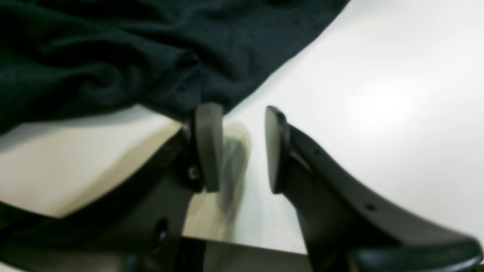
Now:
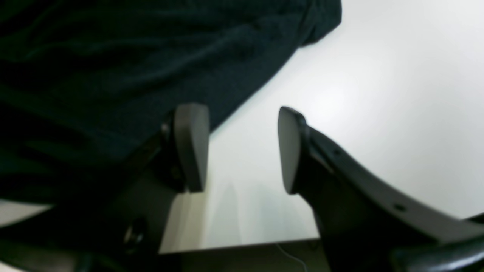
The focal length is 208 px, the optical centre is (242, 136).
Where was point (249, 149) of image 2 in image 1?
[372, 140]
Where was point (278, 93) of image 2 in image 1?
[419, 76]
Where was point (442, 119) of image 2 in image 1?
out of view
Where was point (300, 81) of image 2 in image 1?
[450, 64]
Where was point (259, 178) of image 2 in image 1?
[380, 179]
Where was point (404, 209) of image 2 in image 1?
on the gripper
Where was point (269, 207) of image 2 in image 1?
hidden
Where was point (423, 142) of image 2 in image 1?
out of view
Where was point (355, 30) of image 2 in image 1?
out of view
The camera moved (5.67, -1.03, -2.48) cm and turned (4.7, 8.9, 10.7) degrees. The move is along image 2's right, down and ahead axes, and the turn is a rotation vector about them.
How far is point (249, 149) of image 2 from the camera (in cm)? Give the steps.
Match in image 1: (372, 140)
Lens distortion: small
Corrected for the turn = (372, 140) rotated by (-4.7, -8.9, -10.7) degrees = (331, 137)
Disparity in x = 331 − 249 = 82 px
Pixels from centre = 331 − 242 = 89 px
Depth = (focal length × move right − pixels from centre × move ahead) ÷ disparity = (208 × 5.67 − 89 × (-2.48)) ÷ 82 = (1179.36 − (-220.72)) ÷ 82 = 1400.08 ÷ 82 = 17.1 cm
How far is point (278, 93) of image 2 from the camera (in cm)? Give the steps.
Match in image 1: (419, 76)
Lens distortion: small
Corrected for the turn = (419, 76) rotated by (-4.7, -8.9, -10.7) degrees = (356, 74)
Disparity in x = 356 − 278 = 78 px
Pixels from centre = 356 − 242 = 114 px
Depth = (focal length × move right − pixels from centre × move ahead) ÷ disparity = (208 × 5.67 − 114 × (-2.48)) ÷ 78 = (1179.36 − (-282.72)) ÷ 78 = 1462.08 ÷ 78 = 18.7 cm
